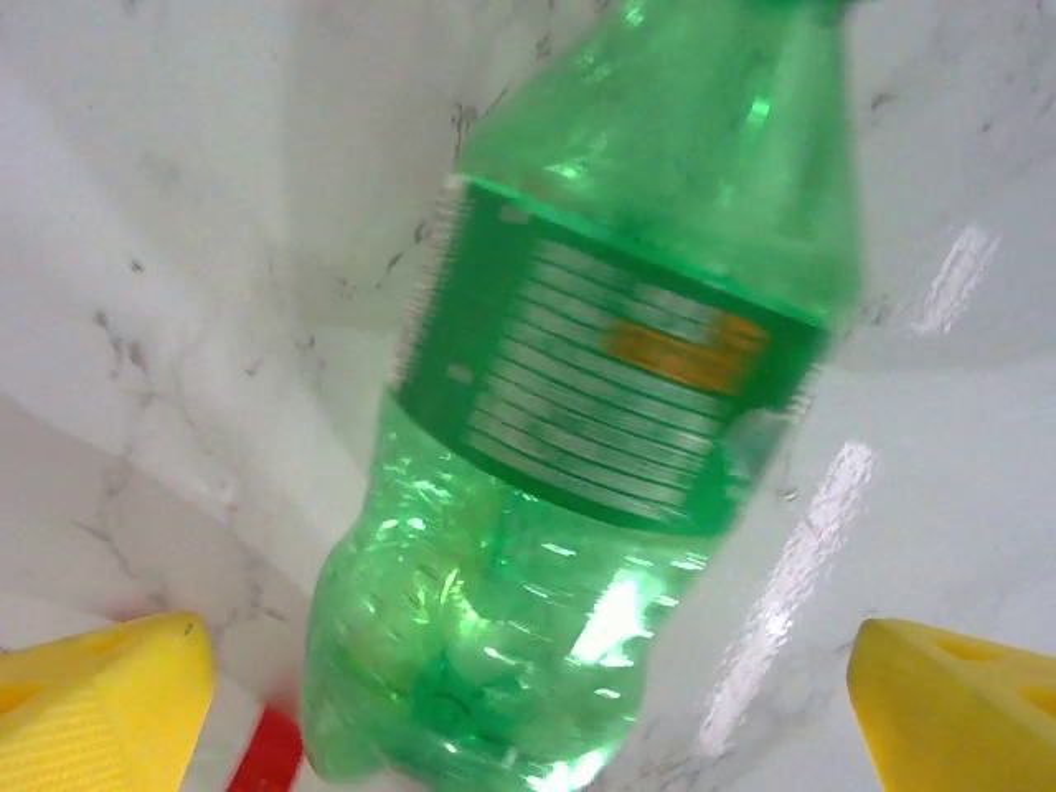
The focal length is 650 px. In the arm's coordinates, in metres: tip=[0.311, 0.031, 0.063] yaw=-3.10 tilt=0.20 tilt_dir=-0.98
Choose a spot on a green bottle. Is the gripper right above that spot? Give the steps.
Green bottle: pixel (482, 650)
Going straight down, the gripper lands at: (536, 627)
Offset right in the image: about -0.008 m
Offset up in the image: about -0.003 m
Image right, in the arm's axes = (cos(yaw), sin(yaw)) = (cos(-3.10), sin(-3.10)) = (-0.999, -0.042)
Image up, in the arm's axes = (-sin(yaw), cos(yaw)) = (0.042, -0.999)
Move = offset right * image right + offset up * image up = -0.008 * (-0.999, -0.042) + (-0.003) * (0.042, -0.999) = (0.008, 0.003) m
Target = tip + move = (0.311, 0.031) + (0.008, 0.003) = (0.319, 0.034) m
Distance to move = sqrt(0.008^2 + 0.003^2) = 0.009 m
Lined up (within 0.02 m)? 0.009 < 0.02, so yes
